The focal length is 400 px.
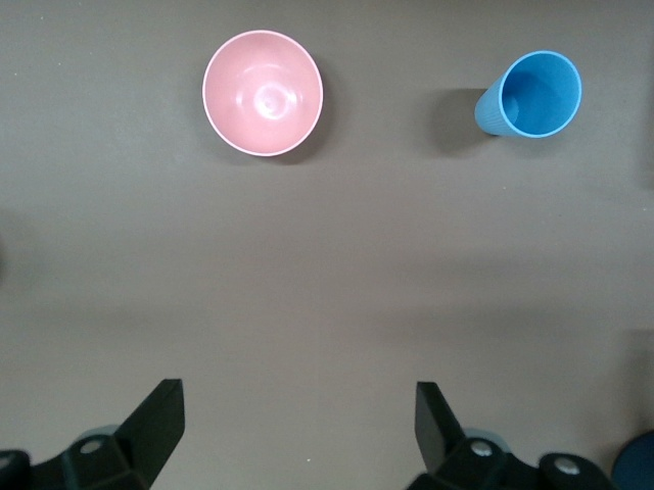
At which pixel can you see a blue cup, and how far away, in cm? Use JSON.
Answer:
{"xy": [531, 97], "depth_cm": 46.0}

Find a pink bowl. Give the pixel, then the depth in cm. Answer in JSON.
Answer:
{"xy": [263, 92], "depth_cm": 48.0}

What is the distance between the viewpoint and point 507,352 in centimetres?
54.6

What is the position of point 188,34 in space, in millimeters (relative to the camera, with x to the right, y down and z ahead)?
(-173, -261, 481)

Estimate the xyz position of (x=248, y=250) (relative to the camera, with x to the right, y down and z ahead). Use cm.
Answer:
(-10.7, 0.5, 52.5)

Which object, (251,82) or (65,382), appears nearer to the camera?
(251,82)

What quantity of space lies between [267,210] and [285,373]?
0.749 ft

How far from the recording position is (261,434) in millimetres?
571

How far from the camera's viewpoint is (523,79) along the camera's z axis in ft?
1.46

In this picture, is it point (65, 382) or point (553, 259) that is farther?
point (65, 382)

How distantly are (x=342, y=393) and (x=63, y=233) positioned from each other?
438 millimetres

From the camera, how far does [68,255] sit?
528 mm

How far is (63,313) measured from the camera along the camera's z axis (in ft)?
1.78

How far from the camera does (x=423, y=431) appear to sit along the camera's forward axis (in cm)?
13.6

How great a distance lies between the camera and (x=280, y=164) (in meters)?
0.51

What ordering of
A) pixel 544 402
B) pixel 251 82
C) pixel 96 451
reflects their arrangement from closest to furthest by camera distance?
pixel 96 451, pixel 251 82, pixel 544 402

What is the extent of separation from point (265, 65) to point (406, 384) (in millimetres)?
457

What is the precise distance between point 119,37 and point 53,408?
0.52 m

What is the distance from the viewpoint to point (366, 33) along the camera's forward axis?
18.84 inches
